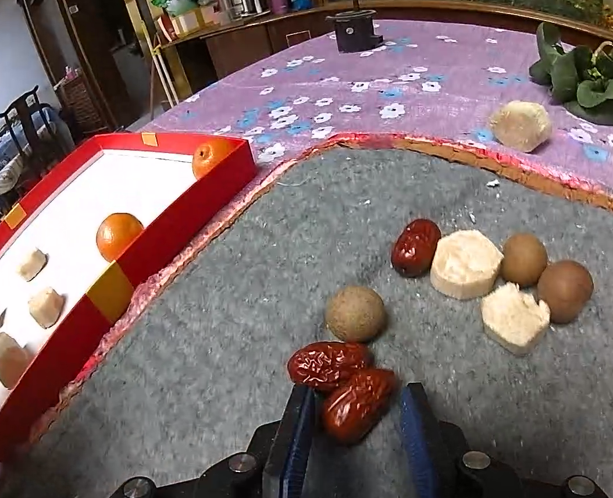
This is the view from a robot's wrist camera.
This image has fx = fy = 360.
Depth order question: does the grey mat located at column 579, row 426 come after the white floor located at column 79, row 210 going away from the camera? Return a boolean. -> False
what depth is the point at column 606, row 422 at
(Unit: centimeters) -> 8.5 centimeters.
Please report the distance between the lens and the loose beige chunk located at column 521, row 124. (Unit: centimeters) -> 20.3 centimeters.
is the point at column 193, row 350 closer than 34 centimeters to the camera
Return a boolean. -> True
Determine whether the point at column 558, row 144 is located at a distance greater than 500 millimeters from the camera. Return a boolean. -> False
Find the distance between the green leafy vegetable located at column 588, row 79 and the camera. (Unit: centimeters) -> 24.7 centimeters.
